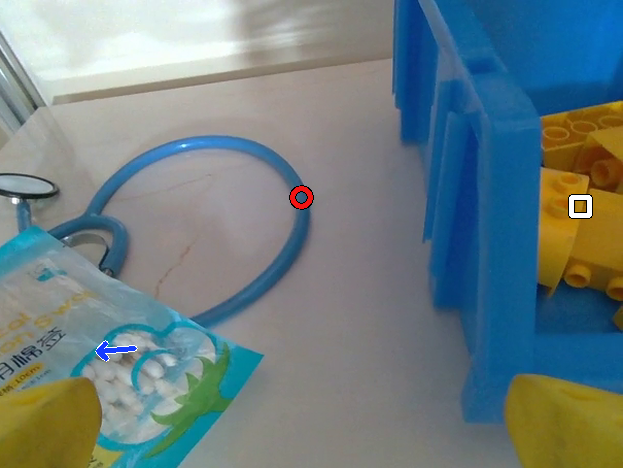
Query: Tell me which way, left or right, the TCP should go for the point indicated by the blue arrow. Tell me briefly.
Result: Left!
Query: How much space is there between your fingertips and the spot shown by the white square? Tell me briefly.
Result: Approximately 14.5cm.
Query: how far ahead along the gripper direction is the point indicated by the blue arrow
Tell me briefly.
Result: 6.2cm in the pointing direction.
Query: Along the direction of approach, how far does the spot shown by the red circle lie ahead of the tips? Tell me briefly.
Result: The spot shown by the red circle: 16.9cm.
